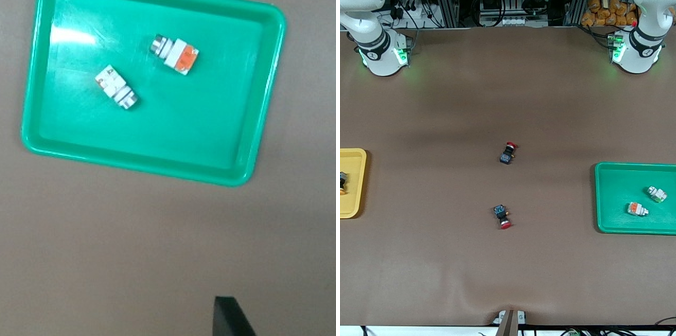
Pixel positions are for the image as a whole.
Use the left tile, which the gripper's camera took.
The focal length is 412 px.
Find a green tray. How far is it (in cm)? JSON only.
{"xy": [72, 107], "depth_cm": 60.5}
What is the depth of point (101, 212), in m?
0.635
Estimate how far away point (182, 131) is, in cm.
60.5
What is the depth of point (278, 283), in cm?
64.9
